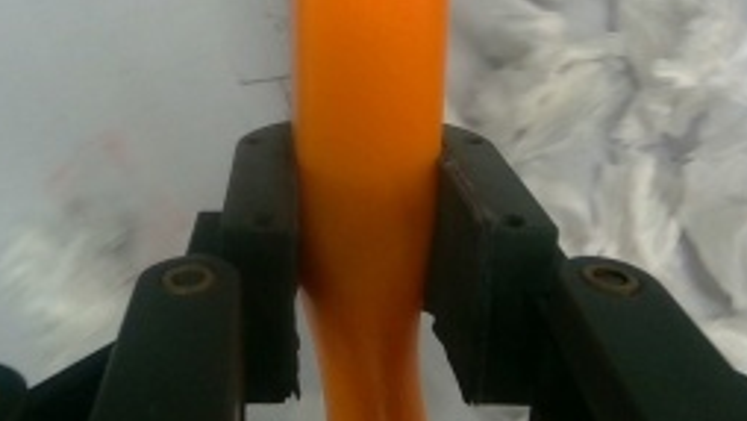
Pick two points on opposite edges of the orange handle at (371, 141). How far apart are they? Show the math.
True size ~ 2.1 cm
Opposite edges: (298, 141), (439, 141)
Size in the image = 439 - 298 = 141 px
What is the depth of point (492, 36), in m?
0.176
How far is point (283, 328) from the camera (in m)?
0.079
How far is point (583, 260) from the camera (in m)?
0.075
